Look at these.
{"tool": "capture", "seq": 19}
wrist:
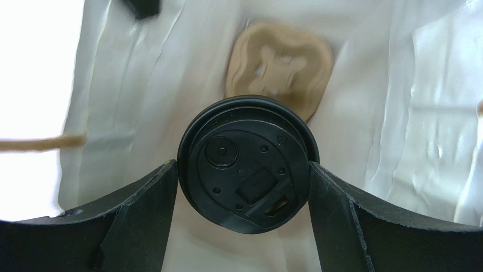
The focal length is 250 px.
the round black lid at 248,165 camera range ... 5.4 inches
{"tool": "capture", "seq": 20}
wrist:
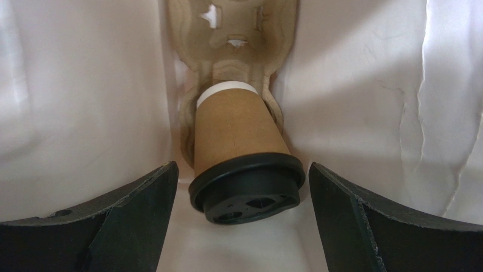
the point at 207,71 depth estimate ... 7.2 inches
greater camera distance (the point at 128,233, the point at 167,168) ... the point at 167,168
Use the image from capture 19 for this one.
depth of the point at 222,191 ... 5.6 inches
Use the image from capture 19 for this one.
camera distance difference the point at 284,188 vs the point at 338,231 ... 1.5 inches
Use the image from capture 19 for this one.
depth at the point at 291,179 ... 5.4 inches
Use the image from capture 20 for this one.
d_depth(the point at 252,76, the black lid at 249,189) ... 2.6 inches
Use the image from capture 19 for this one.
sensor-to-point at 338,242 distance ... 4.0 inches
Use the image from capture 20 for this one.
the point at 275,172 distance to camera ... 5.0 inches
